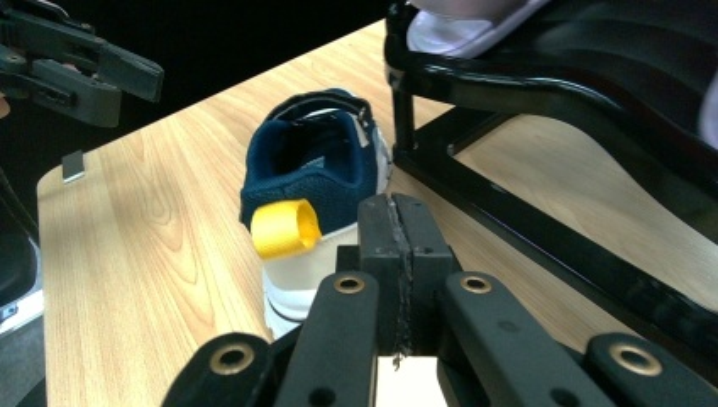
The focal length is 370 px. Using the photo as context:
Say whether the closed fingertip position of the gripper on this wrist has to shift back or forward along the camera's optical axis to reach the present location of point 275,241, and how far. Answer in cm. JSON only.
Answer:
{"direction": "forward", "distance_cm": 4.4}

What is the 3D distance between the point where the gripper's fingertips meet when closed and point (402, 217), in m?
0.022

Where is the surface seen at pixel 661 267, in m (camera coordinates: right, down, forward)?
(0.179, 0.037, 0.215)

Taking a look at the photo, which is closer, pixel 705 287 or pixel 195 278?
pixel 705 287

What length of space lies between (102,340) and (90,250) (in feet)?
0.310

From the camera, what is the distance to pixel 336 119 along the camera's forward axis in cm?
21.5

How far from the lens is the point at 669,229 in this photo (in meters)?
0.231

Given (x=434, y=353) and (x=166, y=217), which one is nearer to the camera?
(x=434, y=353)

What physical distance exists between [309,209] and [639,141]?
0.136 metres

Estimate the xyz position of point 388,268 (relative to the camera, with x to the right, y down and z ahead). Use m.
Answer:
(0.007, 0.014, 0.078)

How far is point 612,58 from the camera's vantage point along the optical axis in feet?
0.551

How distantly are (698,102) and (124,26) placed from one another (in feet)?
3.146

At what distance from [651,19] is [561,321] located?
15.5 cm

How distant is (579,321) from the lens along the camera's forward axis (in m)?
0.201

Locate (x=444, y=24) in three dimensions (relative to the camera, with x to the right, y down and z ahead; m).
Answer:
(0.050, -0.102, 0.208)

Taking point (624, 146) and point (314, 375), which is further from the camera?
point (624, 146)

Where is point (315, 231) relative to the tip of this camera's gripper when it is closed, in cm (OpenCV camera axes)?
(-2.8, 0.4, 5.5)

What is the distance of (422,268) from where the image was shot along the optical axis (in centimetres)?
7.6

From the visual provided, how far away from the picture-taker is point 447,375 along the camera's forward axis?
0.070 metres

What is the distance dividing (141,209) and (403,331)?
319mm

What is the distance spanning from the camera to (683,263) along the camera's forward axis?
0.214 metres

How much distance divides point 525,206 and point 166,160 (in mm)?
335

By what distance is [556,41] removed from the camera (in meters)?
0.187

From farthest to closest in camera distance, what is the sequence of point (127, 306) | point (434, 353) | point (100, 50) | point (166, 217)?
1. point (166, 217)
2. point (127, 306)
3. point (100, 50)
4. point (434, 353)

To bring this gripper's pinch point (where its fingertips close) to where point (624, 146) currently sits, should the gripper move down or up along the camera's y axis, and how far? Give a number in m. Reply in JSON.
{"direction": "up", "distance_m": 0.031}

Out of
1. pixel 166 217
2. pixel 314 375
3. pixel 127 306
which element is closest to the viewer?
pixel 314 375

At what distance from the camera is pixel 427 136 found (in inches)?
12.26
